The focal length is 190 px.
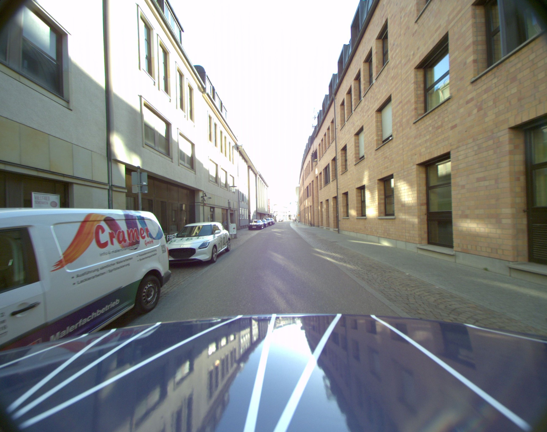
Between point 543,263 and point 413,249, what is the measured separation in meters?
3.59

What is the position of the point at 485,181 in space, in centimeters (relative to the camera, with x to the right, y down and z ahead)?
(549, -96, 500)

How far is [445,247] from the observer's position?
22.2ft

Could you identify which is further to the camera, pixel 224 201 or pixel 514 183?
pixel 224 201

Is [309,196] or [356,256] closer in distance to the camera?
[356,256]

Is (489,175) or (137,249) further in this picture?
(489,175)

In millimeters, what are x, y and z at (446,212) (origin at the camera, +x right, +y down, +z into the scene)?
(6077, -190, 6772)

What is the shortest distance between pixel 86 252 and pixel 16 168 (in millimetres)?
4390

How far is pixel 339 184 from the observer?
17234 mm

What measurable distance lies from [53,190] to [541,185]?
12.2 m

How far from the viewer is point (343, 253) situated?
29.6 feet

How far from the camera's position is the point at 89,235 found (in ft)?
8.26

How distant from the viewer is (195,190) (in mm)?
14303

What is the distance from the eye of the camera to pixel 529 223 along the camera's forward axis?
4426mm

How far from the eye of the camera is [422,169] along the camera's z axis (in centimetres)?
744

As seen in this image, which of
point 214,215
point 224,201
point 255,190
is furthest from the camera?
point 255,190

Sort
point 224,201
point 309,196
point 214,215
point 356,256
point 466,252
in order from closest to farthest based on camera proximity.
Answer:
point 466,252 → point 356,256 → point 214,215 → point 224,201 → point 309,196

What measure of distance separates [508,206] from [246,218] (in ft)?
94.7

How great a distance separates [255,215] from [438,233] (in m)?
35.3

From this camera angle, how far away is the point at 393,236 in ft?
29.8

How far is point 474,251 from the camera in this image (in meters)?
5.33

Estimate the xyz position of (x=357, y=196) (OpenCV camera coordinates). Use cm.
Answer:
(579, -155, 1343)

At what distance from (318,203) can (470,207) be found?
22606 mm
